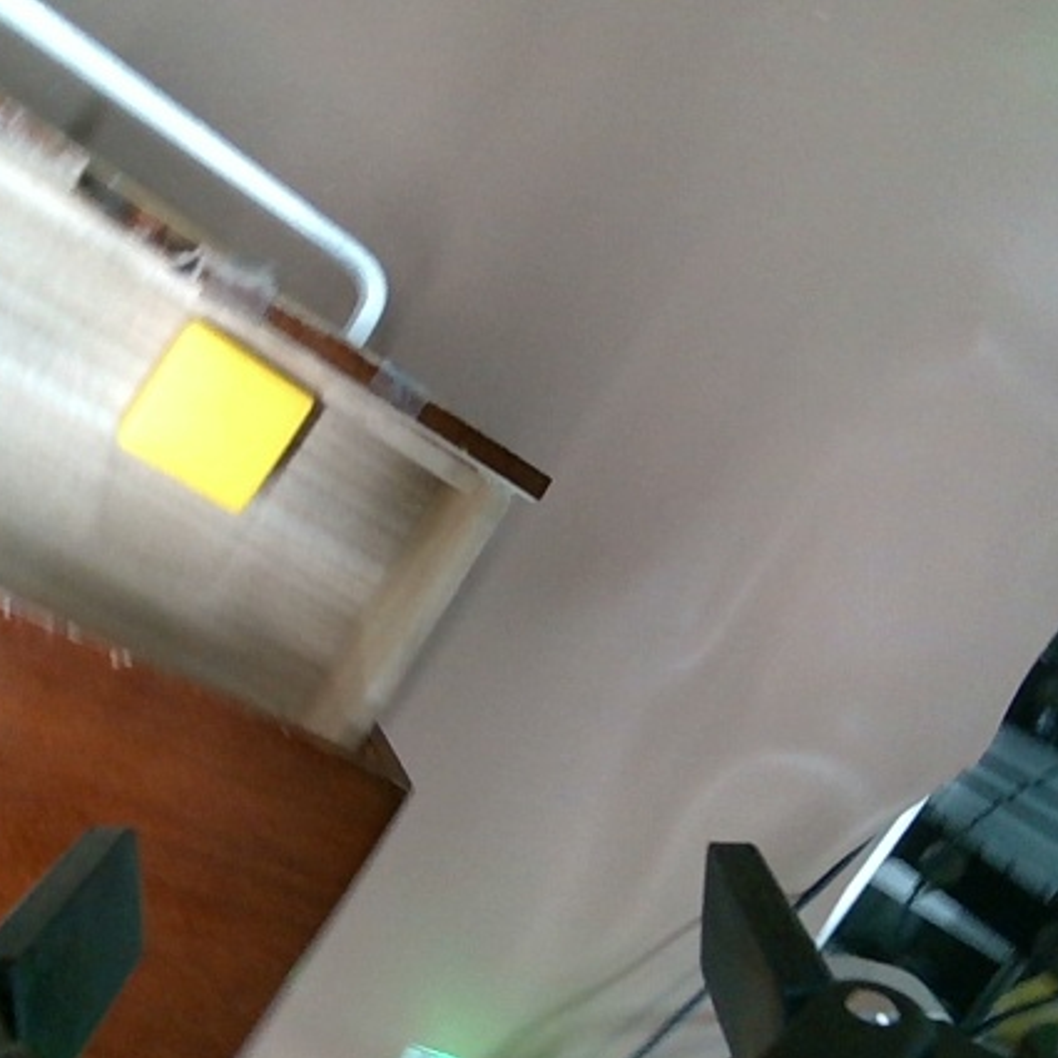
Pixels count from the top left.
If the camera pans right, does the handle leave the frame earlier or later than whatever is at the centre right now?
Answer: earlier
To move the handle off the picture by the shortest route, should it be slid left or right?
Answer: left
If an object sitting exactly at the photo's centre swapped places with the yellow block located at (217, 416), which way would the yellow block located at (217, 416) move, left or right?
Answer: right
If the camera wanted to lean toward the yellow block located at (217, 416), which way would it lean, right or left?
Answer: left
